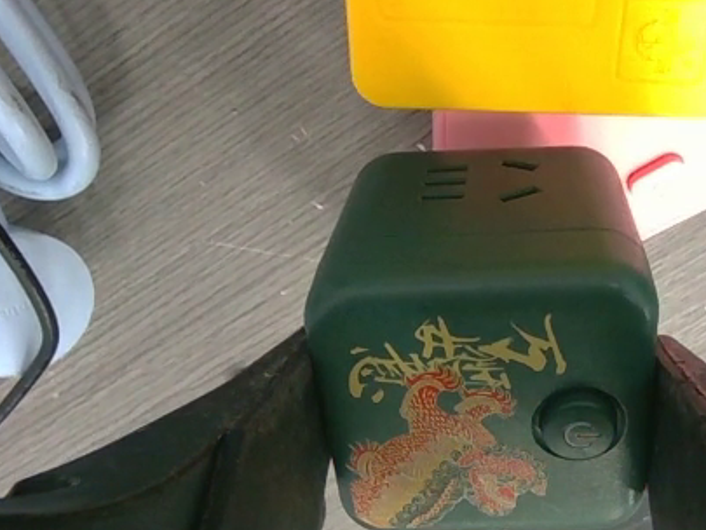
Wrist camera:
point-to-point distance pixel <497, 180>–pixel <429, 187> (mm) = 13
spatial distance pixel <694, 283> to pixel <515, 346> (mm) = 163
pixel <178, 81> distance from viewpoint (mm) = 201
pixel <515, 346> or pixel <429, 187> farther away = pixel <429, 187>
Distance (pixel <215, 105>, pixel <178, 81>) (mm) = 11
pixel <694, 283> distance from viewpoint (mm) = 248
